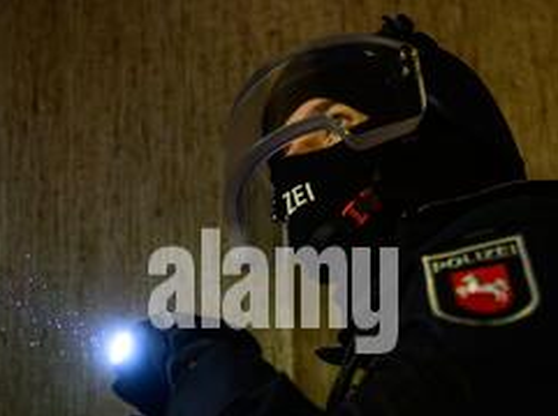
Which of the surface at (251,407) and the clear face shield seen at (313,119) is at the greater distance from the camera?
[A] the surface at (251,407)
[B] the clear face shield seen at (313,119)
Answer:
[B]
Which of the surface at (246,292) and the surface at (390,93) is at the greater distance from the camera?
[A] the surface at (390,93)
[B] the surface at (246,292)
Answer:
[B]
From the camera, how far is the surface at (225,75)?
[A] 1.48 m
[B] 0.72 m
Answer:
[A]
The clear face shield seen at (313,119) to the surface at (225,75), how far?
[A] 0.27 m
[B] 0.57 m
[C] 0.06 m
[D] 0.13 m
Answer:
[A]
